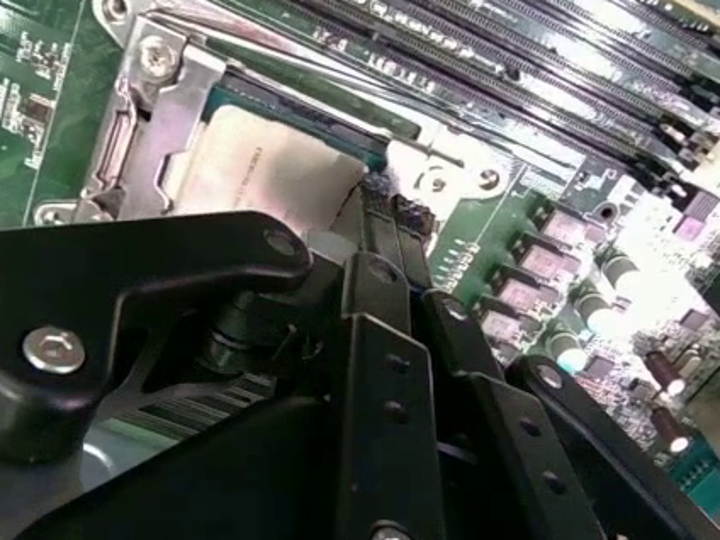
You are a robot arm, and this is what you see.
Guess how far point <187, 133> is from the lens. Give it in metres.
0.150m
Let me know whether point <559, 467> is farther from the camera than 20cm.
no
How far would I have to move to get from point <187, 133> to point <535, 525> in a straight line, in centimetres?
11.2cm
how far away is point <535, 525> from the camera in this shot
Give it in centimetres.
7.5cm
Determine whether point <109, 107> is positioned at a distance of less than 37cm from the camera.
yes
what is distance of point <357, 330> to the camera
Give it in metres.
0.096m
